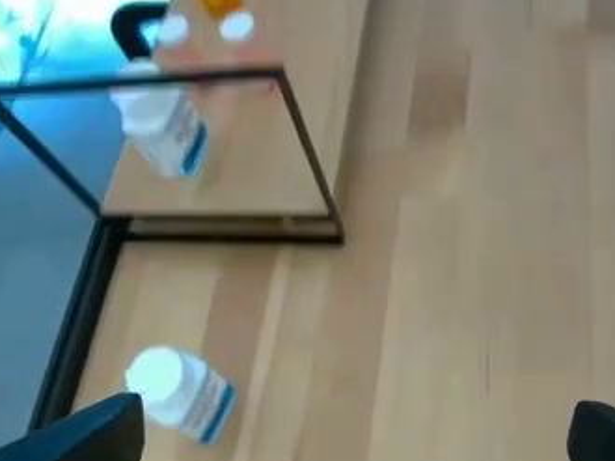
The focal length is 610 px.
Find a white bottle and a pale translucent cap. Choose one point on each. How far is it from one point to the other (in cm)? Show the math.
White bottle: at (189, 394), depth ≈ 38.7 cm
Pale translucent cap: at (155, 370), depth ≈ 37.9 cm
Difference across the image ≈ 2.5 cm
Depth difference = 38.7 - 37.9 = 0.8 cm
Straight-line distance = sqrt(difference across the image^2 + depth difference^2) = sqrt(2.5^2 + 0.8^2) = 2.6 cm
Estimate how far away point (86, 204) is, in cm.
48.5
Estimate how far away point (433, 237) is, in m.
0.460
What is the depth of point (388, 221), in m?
0.475
